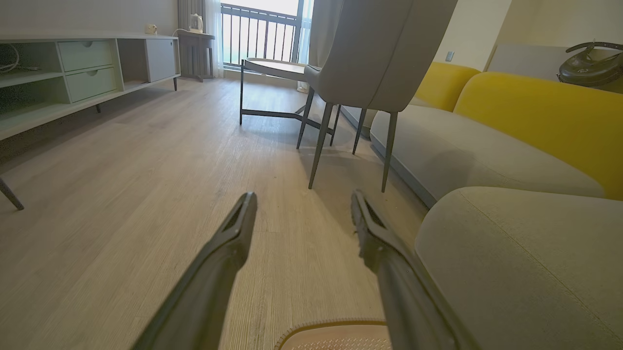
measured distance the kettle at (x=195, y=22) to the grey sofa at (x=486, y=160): 3.31 m
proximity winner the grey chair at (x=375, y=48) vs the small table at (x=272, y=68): The grey chair
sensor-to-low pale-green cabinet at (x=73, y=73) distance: 1.15 m
